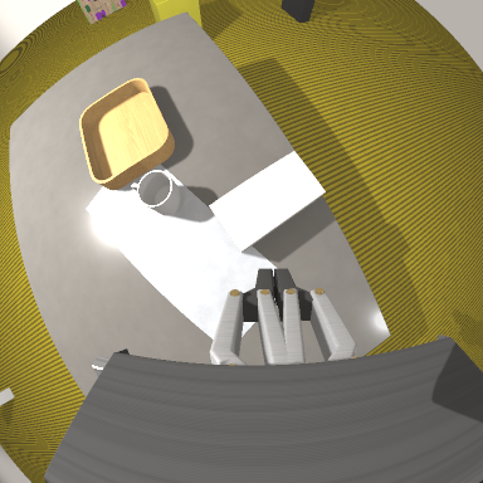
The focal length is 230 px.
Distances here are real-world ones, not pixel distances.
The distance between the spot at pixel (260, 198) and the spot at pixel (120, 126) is 48.2 centimeters.
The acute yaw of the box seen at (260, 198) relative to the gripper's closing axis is 35°.
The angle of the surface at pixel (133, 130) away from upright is 90°.
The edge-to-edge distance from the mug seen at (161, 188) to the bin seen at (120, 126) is 4.7 centimeters.
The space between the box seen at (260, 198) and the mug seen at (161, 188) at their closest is 8.1 centimeters.
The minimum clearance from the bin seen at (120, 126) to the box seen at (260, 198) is 19.6 centimeters.
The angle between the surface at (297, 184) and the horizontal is 0°.
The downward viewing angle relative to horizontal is 86°.
